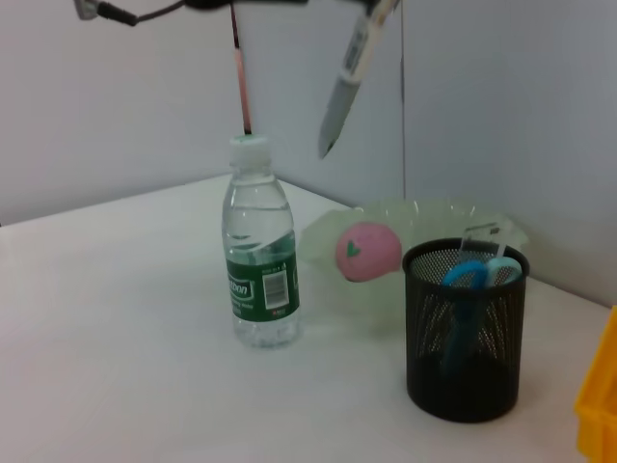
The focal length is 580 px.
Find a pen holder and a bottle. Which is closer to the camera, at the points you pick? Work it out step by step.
Pen holder: pixel (474, 393), depth ≈ 39.2 cm
Bottle: pixel (257, 221), depth ≈ 45.8 cm
Compare the depths: 39.2 < 45.8
Closer to the camera: pen holder
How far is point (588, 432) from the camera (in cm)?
31.7
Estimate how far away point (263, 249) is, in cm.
46.2
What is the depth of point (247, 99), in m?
1.011
